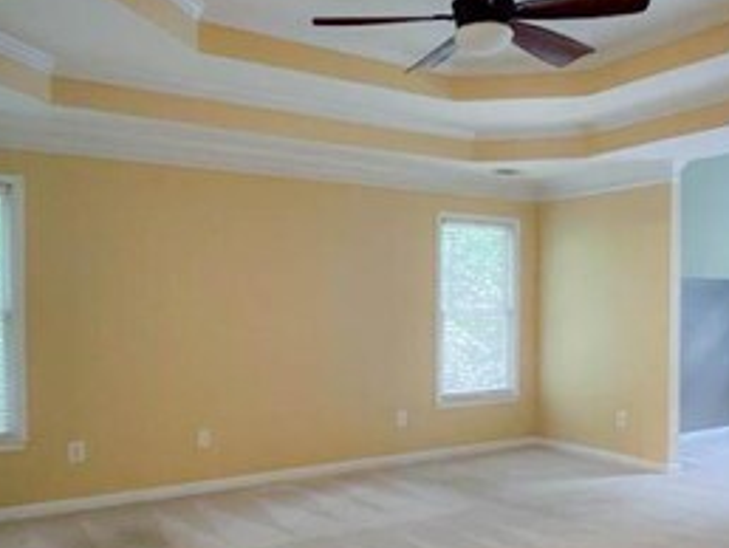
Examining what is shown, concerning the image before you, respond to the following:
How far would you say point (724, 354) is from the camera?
312 inches

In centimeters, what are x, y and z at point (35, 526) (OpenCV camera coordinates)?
(-187, 148, 478)

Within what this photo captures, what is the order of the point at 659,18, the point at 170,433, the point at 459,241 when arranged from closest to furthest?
the point at 659,18 → the point at 170,433 → the point at 459,241

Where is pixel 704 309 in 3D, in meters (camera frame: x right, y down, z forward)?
(3.36, 0.36, 7.81)

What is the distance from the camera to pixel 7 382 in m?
5.01

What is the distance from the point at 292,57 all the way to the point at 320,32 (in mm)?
202

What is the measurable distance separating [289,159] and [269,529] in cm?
260

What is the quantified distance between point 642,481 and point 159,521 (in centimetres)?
330

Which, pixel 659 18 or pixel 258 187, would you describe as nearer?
pixel 659 18

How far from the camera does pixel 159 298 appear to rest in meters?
5.50

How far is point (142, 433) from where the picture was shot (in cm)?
539

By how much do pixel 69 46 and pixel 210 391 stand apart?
2286mm

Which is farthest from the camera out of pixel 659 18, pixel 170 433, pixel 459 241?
pixel 459 241

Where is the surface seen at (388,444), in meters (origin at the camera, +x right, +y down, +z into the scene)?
(0.20, 1.37, 6.38)

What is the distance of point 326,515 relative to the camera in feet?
15.9

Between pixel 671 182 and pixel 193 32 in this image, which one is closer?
pixel 193 32

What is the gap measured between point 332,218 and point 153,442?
204 cm

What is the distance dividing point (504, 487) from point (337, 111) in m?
2.72

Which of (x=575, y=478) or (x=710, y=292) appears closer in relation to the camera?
(x=575, y=478)

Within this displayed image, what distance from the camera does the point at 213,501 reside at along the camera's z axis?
529 cm

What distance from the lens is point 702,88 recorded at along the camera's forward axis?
15.9ft

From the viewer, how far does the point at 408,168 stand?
636 cm

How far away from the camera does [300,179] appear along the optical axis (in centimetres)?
610
